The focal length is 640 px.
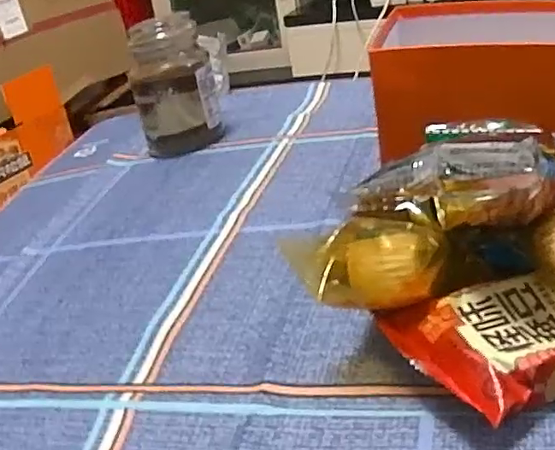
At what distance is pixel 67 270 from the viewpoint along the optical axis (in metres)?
0.45

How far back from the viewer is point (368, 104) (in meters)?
0.61

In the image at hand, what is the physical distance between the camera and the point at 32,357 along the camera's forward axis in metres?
0.37

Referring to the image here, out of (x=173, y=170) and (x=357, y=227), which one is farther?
(x=173, y=170)

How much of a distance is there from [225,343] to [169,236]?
14.5cm

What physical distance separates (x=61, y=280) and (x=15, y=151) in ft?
3.78

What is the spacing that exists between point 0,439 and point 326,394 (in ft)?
0.59

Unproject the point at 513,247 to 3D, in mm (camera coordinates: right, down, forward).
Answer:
(108, 9, 279)

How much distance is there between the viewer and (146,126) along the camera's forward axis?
59.6cm

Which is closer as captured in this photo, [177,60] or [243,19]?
[177,60]

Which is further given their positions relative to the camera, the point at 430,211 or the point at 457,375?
the point at 430,211

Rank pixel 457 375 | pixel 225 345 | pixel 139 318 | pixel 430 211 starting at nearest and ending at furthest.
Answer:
pixel 457 375 < pixel 430 211 < pixel 225 345 < pixel 139 318

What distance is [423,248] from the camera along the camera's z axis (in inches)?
10.41

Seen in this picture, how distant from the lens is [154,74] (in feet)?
1.87

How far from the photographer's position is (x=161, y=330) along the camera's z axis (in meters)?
0.36

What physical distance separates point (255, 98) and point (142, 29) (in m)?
0.17

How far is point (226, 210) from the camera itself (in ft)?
1.54

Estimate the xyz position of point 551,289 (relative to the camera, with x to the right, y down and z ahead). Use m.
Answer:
(0.117, 0.026, 0.255)

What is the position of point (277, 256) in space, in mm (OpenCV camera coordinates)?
(0, 19, 396)

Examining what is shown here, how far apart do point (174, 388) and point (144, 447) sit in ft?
0.12

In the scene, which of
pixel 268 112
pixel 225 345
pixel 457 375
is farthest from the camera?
pixel 268 112

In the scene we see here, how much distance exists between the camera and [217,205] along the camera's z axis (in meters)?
0.48

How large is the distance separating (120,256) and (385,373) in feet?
0.78
